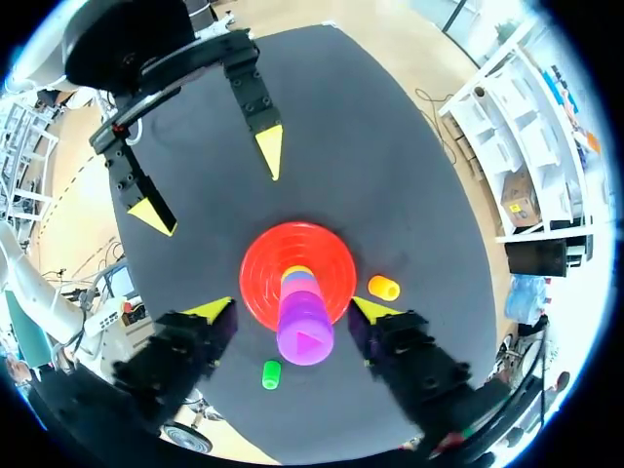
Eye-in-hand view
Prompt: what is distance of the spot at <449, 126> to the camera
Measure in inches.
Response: Close to 40.3 inches.

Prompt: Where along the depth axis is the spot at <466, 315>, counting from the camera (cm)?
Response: Its depth is about 29.6 centimetres.

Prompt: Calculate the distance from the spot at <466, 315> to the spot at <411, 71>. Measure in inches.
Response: My estimate is 67.1 inches.

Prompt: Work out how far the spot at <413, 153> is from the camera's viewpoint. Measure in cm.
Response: Estimated at 31.6 centimetres.

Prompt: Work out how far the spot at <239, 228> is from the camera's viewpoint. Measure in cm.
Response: 30.5 centimetres.

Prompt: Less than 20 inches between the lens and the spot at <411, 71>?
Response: Nope

